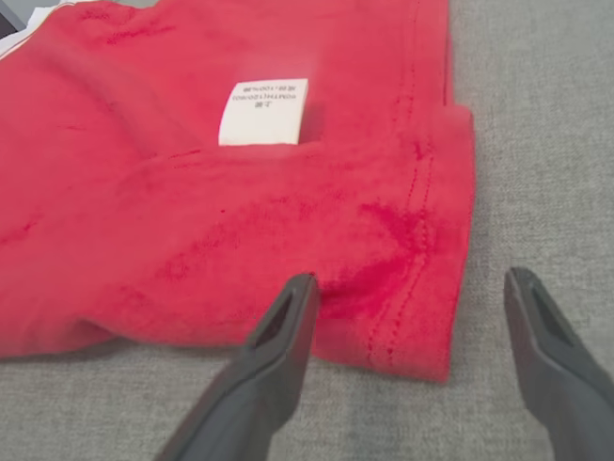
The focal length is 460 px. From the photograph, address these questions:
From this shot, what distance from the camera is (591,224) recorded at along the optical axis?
109mm

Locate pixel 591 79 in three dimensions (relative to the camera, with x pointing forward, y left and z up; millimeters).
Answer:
(134, -90, 49)

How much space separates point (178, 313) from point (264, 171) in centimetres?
5.0

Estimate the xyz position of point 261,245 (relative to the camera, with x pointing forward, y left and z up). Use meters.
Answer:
(0.137, 0.012, -0.004)

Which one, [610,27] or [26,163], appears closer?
[610,27]

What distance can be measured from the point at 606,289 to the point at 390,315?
0.053 m

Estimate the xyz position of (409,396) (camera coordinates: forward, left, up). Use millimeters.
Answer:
(109, -24, -40)

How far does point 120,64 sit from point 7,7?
786 mm

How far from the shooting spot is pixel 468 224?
0.387 feet

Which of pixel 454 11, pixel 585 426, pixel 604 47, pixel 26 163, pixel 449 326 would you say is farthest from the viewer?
pixel 26 163

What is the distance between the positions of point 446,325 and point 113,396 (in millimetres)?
103

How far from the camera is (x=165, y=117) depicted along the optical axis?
208 millimetres

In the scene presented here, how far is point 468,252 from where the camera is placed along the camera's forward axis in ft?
0.395

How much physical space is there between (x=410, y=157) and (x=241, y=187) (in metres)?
0.054

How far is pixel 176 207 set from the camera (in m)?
0.160

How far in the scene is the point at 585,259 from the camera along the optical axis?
0.105m

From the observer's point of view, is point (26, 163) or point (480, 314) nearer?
point (480, 314)

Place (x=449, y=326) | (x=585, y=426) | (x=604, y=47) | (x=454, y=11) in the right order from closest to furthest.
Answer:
(x=585, y=426) < (x=449, y=326) < (x=604, y=47) < (x=454, y=11)

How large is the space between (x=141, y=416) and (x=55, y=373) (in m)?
0.041

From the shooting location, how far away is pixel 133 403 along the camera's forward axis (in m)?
0.146

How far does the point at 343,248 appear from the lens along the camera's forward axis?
0.412 feet

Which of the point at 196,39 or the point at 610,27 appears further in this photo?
the point at 196,39

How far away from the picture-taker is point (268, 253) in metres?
0.135
